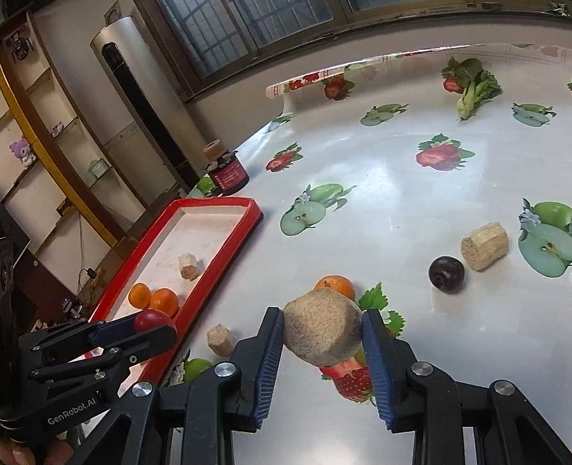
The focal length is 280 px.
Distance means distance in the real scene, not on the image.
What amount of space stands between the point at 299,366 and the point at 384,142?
322mm

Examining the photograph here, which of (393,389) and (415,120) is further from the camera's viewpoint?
(415,120)

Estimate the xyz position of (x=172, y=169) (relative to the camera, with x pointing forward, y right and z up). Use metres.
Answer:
(1.974, -0.858, 0.474)

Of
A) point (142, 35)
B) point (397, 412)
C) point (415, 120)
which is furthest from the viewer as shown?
point (142, 35)

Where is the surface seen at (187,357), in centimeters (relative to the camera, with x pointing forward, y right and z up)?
(26.1, -10.5, -12.7)

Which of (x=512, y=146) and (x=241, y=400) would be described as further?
(x=512, y=146)

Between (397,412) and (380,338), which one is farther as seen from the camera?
(380,338)

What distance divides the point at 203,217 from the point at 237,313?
0.22 meters

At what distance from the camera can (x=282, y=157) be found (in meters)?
0.50

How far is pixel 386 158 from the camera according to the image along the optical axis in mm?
348

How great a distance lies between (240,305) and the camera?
28.1 centimetres

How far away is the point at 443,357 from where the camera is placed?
0.506 feet

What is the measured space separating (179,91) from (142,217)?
1030mm

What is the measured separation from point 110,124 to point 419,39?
2.13 metres

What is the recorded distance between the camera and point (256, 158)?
1.808 ft

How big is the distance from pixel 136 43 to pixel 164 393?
85.89 inches

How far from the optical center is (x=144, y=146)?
204.3cm

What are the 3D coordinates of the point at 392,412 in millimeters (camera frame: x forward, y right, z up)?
(62, 28, -49)

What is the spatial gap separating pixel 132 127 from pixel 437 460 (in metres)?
2.45

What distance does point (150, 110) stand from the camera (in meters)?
1.66

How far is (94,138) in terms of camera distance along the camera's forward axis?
5.271ft

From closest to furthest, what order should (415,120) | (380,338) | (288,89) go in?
(380,338)
(415,120)
(288,89)

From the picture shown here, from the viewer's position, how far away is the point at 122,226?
2.00 m
